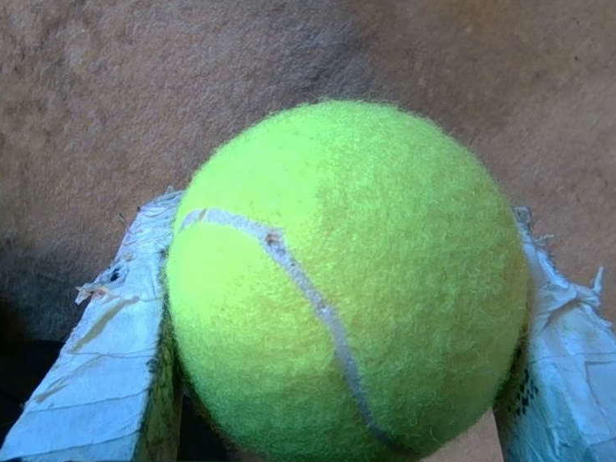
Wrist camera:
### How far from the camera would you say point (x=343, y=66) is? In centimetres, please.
approx. 43.4 cm

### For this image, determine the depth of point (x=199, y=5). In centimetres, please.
approx. 41.7 cm

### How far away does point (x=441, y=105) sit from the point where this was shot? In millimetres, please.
approx. 447 mm

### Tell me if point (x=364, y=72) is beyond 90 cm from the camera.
no

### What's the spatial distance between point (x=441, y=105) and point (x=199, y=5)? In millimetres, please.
approx. 210 mm

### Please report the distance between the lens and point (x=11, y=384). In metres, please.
approx. 0.318 m

